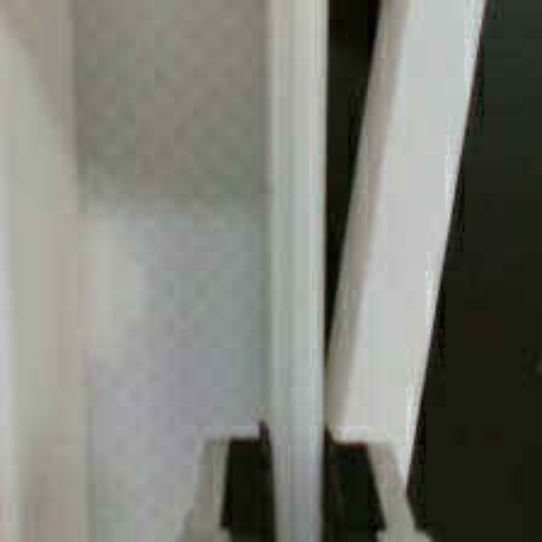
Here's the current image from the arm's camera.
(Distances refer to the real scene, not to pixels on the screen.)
distance between the spot at pixel x=523, y=395 and the spot at pixel x=330, y=175 - 8 cm
true distance the spot at pixel x=477, y=335 to the spot at pixel x=463, y=385 - 1 cm
the spot at pixel x=523, y=395 distance from viewpoint - 14 cm
the spot at pixel x=499, y=255 / the spot at pixel x=414, y=470 distance - 5 cm
distance from camera to the spot at pixel x=477, y=335 - 14 cm
distance from camera to the spot at pixel x=463, y=385 - 14 cm
